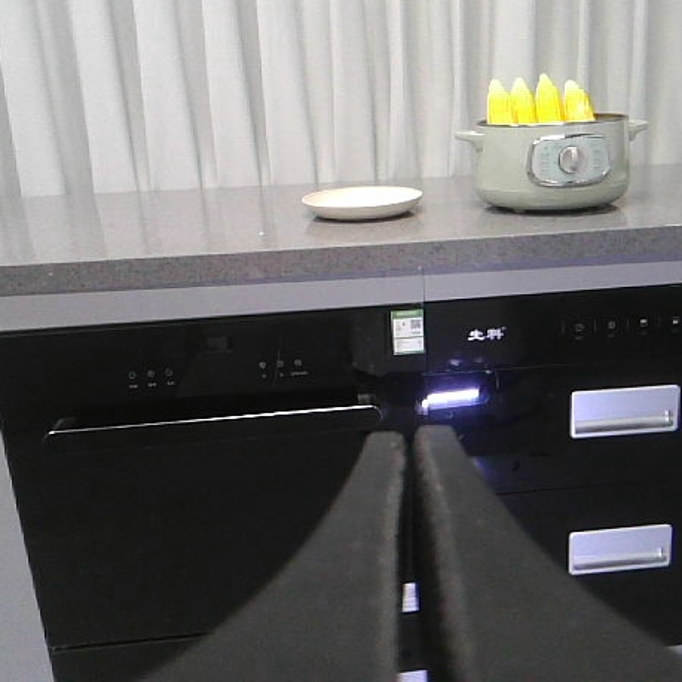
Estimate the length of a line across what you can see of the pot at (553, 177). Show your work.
True span ≈ 12.2 cm
Edges: (550, 124), (556, 208)
Apparent span = √((556 - 550)² + (208 - 124)²) = 84 px
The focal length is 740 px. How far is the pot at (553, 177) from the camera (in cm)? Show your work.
Depth = focal length · true span / apparent span = 740 · 12.2 / 84 = 107.5 cm
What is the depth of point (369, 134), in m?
1.57
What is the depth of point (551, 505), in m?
1.14
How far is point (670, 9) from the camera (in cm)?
155.0
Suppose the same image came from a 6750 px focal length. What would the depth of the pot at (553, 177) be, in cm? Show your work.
Depth = focal length · true span / apparent span = 6750 · 12.2 / 84 = 980.4 cm
